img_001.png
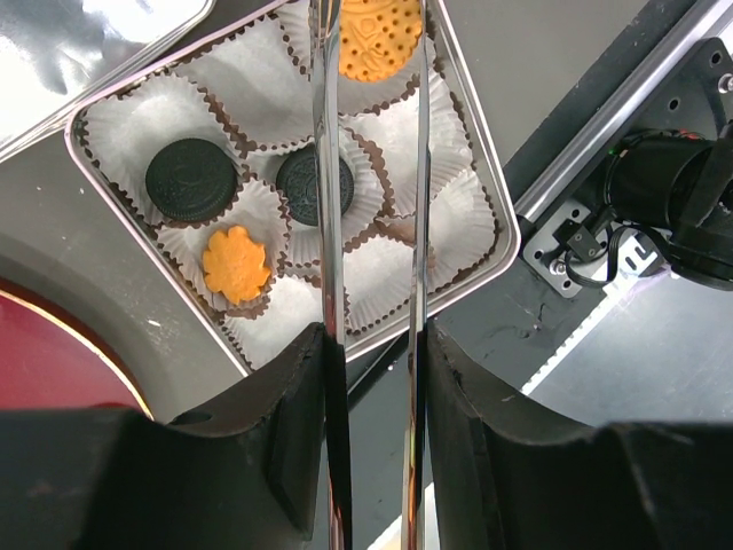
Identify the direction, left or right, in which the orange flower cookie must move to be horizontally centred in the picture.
right
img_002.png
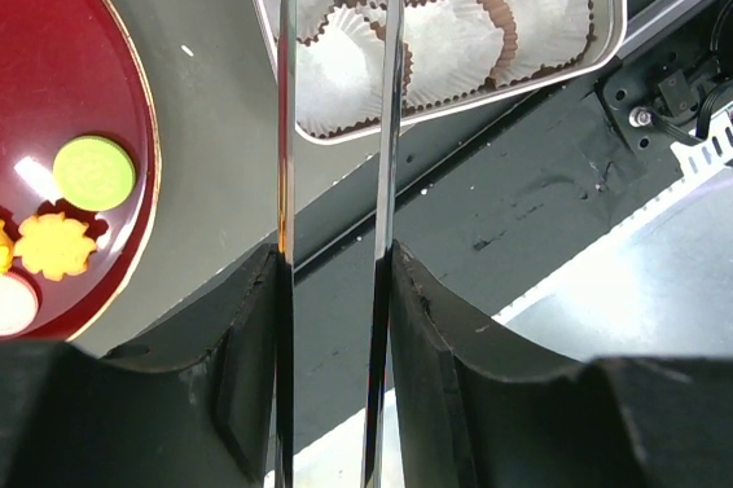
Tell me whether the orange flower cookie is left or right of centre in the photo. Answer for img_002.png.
left
